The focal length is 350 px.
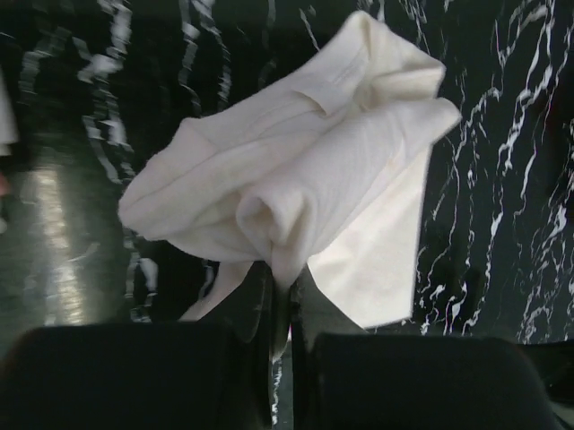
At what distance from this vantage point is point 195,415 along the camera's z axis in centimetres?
3.5

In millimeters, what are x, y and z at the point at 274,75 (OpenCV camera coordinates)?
(-10, -102, 249)

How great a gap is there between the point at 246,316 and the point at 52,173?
0.20m

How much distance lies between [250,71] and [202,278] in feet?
0.52

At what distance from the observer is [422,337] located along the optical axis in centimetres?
3.3

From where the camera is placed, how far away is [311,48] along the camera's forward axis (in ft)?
0.83

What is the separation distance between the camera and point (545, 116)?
379 mm

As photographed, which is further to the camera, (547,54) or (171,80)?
(547,54)

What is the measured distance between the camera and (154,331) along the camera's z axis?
0.113 ft

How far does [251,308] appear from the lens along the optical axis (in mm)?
86

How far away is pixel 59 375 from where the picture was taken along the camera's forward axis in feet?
0.10

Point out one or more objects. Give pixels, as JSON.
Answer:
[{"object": "bunched cream t-shirt", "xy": [296, 179]}]

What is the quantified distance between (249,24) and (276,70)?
34mm

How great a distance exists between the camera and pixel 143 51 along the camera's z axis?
0.700ft

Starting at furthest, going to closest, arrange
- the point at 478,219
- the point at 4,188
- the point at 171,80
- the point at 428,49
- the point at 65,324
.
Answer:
the point at 478,219, the point at 428,49, the point at 171,80, the point at 4,188, the point at 65,324

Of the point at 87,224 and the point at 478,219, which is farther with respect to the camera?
the point at 478,219

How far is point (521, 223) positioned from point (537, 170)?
0.07 m

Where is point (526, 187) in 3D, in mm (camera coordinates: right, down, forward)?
(278, -36, 403)
